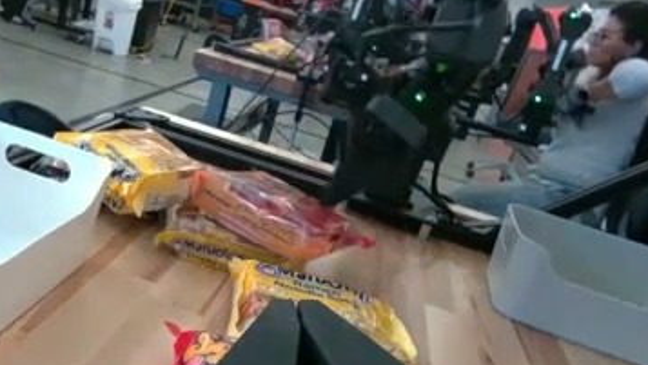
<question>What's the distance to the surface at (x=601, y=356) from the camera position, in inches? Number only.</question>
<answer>22.8</answer>
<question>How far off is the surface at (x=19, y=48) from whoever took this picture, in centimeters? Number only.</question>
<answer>482.2</answer>
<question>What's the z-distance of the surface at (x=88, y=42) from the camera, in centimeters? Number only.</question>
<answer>566.6</answer>
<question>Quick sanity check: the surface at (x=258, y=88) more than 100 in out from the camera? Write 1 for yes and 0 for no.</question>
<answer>0</answer>
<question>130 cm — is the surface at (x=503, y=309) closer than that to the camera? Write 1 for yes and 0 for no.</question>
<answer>1</answer>
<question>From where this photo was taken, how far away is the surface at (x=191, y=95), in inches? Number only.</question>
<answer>194.4</answer>
